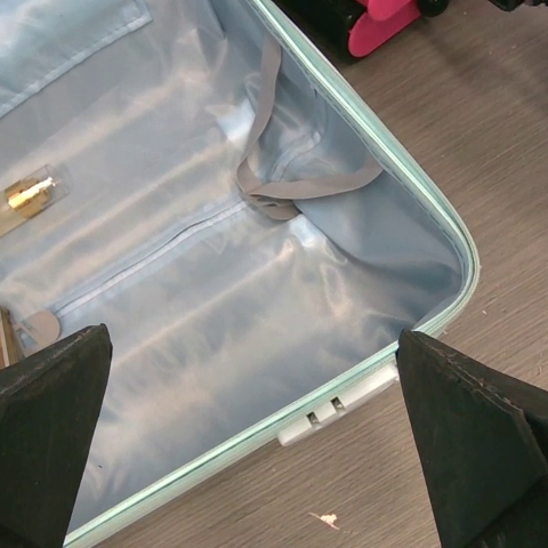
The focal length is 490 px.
Query: Would a coin placed midway between the luggage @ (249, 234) and the bottle @ (34, 193) be on the right of the bottle @ (34, 193) in the photo?
Result: yes
Query: Sweeping your gaze from the left side of the picture, which of the bottle @ (34, 193) or the luggage would you notice later?
Result: the luggage
